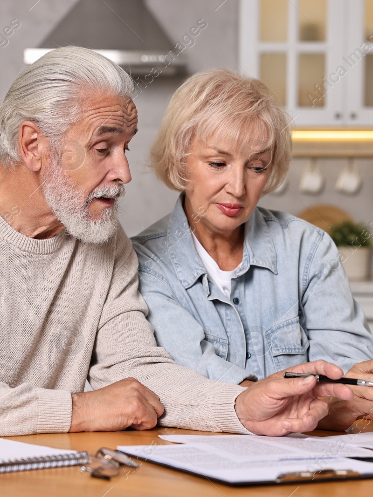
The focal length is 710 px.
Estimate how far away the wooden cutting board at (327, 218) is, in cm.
367.8
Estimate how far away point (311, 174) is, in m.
3.711
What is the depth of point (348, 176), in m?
3.721
